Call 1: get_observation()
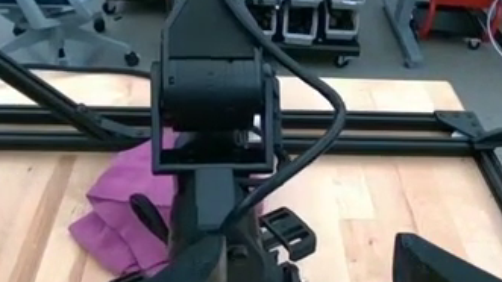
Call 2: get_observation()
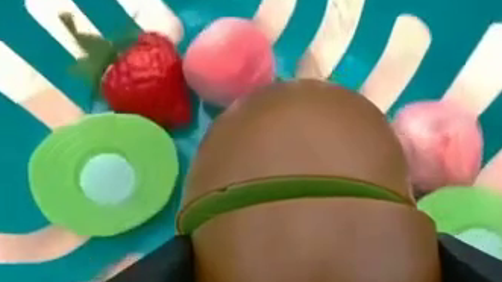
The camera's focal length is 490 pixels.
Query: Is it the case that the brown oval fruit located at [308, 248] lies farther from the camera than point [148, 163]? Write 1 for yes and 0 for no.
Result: 0
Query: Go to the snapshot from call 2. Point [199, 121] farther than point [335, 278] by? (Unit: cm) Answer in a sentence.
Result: Compared with point [335, 278], point [199, 121] is farther from the lens by 11.1 centimetres.
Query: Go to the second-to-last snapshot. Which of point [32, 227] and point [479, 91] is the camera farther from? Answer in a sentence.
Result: When point [32, 227] and point [479, 91] are compared by camera distance, the farther is point [479, 91].
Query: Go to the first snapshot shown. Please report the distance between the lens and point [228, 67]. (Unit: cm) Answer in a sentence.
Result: From the look of it, point [228, 67] is 30.2 centimetres from the camera.
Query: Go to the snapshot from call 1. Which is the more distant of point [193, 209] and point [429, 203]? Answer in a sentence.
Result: Comparing point [429, 203] and point [193, 209], the more distant object is point [429, 203].
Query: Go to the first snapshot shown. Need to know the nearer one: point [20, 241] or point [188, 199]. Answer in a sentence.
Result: When point [20, 241] and point [188, 199] are compared by distance to the camera, the closer is point [188, 199].
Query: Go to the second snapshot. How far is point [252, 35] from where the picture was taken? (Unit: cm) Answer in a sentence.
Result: Point [252, 35] sits 18.0 centimetres from the camera.
